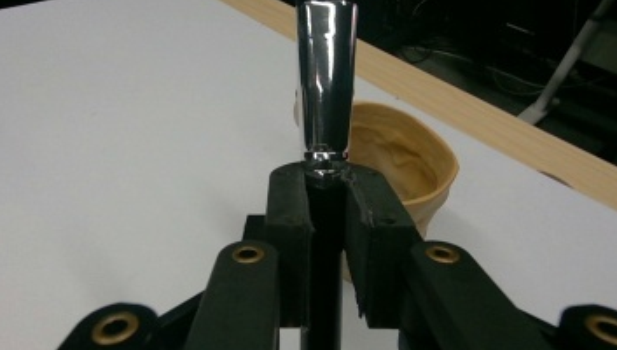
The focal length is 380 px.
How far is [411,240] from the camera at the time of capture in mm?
72

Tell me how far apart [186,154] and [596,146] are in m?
1.615

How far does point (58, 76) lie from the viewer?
0.341m

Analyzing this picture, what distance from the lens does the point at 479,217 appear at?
0.877ft

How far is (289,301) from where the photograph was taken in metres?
0.072

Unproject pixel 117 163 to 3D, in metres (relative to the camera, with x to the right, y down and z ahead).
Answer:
(-0.140, -0.008, 0.272)

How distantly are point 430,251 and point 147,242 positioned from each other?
202 mm

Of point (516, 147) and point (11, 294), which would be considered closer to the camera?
point (11, 294)

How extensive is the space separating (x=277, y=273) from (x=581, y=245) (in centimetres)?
27.0

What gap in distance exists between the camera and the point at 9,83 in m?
0.327

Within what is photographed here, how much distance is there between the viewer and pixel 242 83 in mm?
361

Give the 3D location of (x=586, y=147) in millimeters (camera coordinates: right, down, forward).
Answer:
(1003, -98, 1410)

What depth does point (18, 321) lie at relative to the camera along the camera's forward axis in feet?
0.619

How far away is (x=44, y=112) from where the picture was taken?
0.305 m

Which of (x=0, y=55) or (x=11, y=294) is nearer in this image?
(x=11, y=294)

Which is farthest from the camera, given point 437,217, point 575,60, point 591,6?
point 591,6

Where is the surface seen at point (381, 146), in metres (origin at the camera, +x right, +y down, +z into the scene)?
(0.044, -0.017, 0.231)

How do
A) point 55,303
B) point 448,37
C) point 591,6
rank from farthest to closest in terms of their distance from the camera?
point 448,37 > point 591,6 > point 55,303

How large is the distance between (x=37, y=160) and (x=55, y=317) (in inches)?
5.19

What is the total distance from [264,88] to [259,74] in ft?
0.080

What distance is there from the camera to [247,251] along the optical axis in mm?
68

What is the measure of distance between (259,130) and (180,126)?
65 mm

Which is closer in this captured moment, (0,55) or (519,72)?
(0,55)
